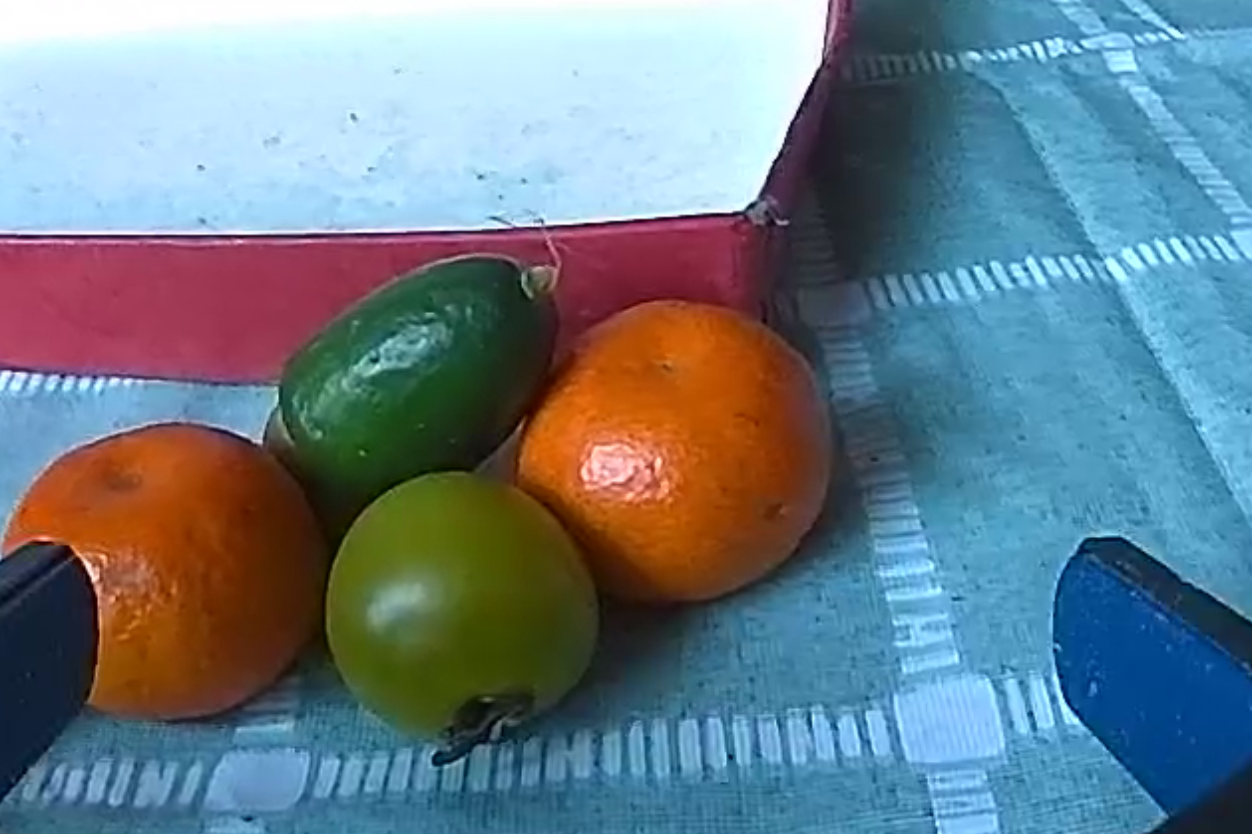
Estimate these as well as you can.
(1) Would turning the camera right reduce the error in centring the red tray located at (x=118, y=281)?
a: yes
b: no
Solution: b
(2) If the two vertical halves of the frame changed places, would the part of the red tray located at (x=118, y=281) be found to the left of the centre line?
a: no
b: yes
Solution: a
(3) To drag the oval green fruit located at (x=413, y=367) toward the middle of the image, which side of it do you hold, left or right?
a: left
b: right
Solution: b
